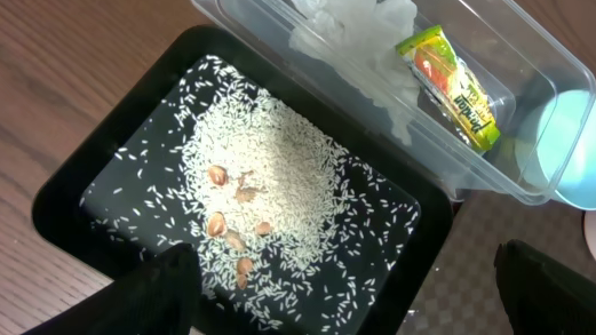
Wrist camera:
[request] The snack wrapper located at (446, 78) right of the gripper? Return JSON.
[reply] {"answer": true}
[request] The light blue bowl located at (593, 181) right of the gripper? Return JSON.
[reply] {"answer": true}
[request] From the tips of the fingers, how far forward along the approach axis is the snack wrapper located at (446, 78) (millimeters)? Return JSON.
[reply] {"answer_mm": 275}
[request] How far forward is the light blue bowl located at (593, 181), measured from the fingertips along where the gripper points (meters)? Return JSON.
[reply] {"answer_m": 0.263}
